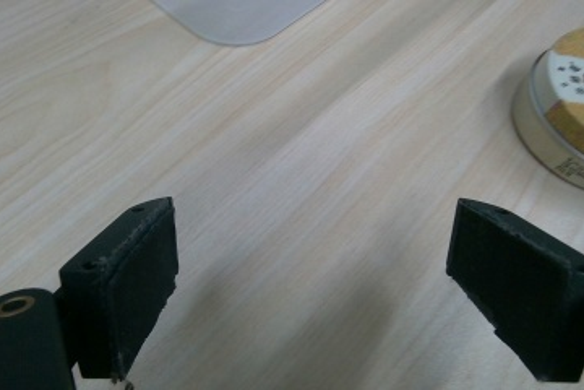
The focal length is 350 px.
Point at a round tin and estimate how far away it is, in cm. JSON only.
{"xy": [578, 114], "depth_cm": 12.6}
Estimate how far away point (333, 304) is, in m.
0.120
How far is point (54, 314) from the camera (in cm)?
5.8
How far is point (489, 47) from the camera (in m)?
0.175
